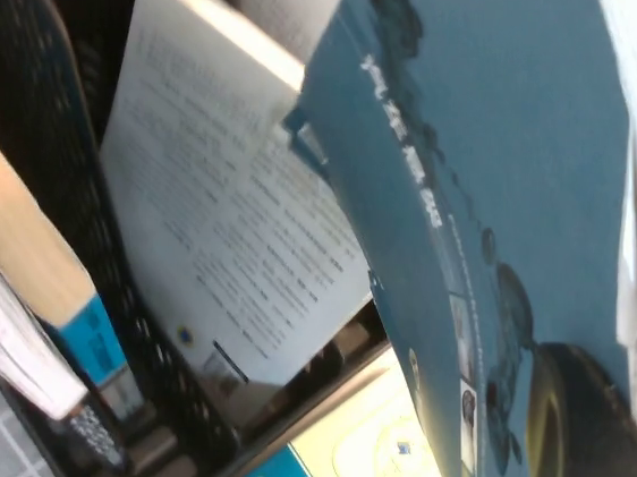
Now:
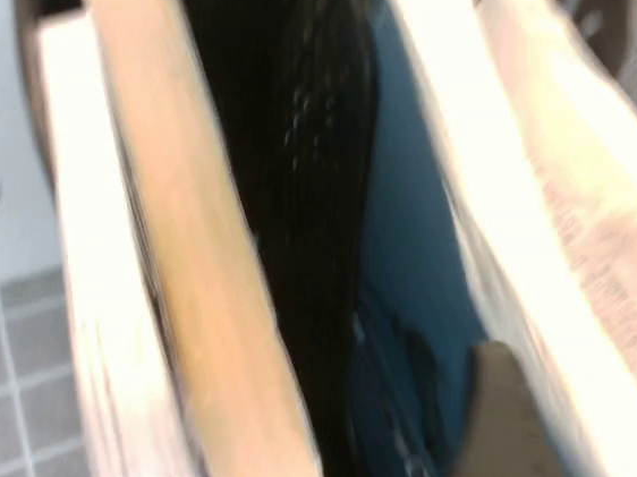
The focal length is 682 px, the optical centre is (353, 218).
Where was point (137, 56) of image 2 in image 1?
out of view
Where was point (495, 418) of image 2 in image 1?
on the gripper
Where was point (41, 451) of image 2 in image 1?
out of view
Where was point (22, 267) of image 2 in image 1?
out of view
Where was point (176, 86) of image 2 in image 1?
out of view
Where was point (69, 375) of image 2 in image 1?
out of view
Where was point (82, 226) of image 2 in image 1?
out of view
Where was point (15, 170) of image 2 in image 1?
out of view
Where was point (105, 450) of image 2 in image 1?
out of view
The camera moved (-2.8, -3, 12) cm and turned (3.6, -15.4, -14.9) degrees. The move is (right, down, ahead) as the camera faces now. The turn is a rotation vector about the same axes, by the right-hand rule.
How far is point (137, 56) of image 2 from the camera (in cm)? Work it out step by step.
Match in image 1: out of view, so can't triangulate
Estimated depth ≈ 19.7 cm
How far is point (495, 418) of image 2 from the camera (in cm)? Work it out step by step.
Match in image 1: it moves with the camera, so can't triangulate
Estimated depth ≈ 8.5 cm
